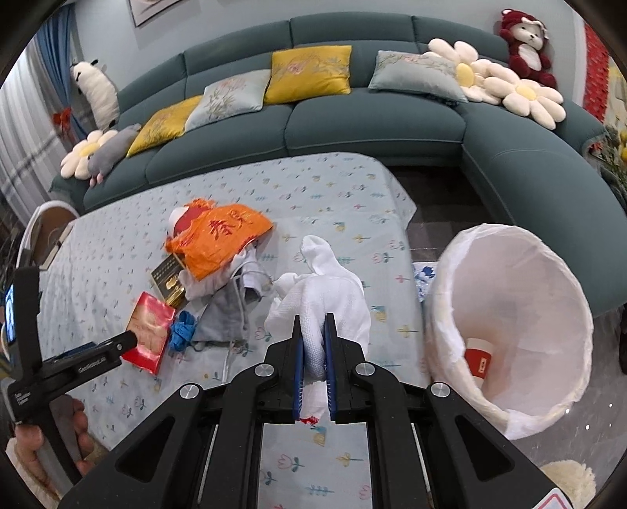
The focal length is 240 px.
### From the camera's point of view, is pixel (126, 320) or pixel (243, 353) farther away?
Of the pair pixel (243, 353) and pixel (126, 320), the one farther out is pixel (126, 320).

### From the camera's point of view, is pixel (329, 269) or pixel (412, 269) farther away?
Of the pair pixel (412, 269) and pixel (329, 269), the one farther out is pixel (412, 269).

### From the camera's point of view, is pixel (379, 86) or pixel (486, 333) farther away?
Of the pair pixel (486, 333) and pixel (379, 86), the one farther out is pixel (379, 86).

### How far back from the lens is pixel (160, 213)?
The depth of pixel (160, 213) is 44.5 cm.

